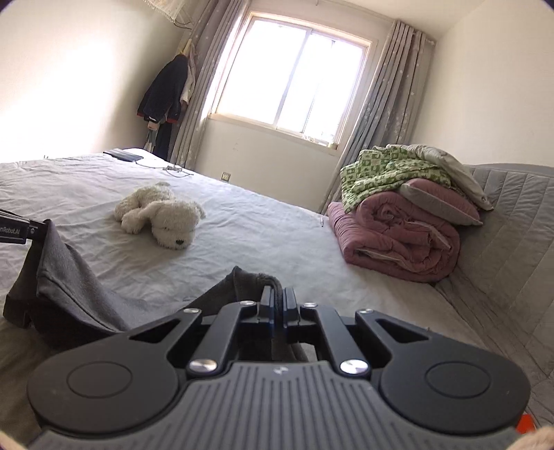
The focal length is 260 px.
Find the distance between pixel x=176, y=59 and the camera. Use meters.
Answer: 2.08
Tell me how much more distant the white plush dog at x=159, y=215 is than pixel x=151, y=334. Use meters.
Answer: 0.51
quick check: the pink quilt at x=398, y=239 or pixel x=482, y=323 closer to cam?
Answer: pixel x=482, y=323
